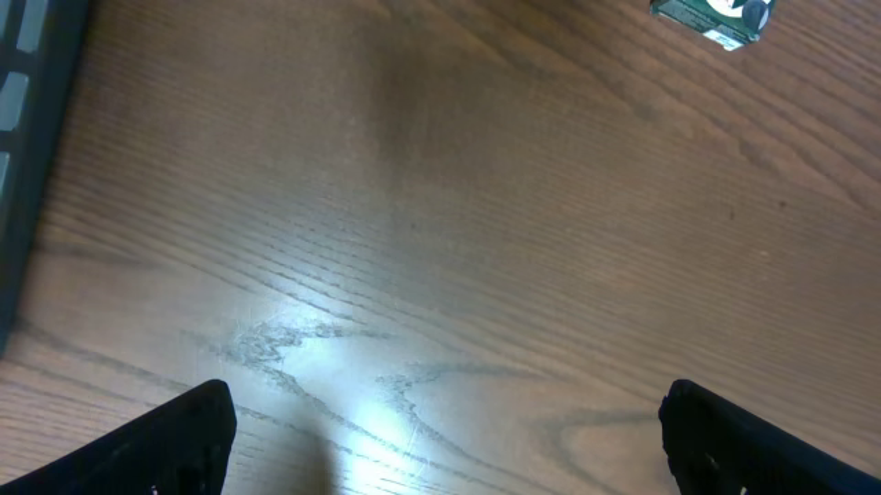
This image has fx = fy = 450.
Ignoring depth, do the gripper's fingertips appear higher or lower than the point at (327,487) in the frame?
Higher.
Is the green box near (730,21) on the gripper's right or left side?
Right.
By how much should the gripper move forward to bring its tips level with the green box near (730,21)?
22.0 cm.
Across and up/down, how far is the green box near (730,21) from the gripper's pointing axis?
16.7 cm to the right and 7.8 cm up.
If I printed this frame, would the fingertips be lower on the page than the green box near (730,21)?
Yes.
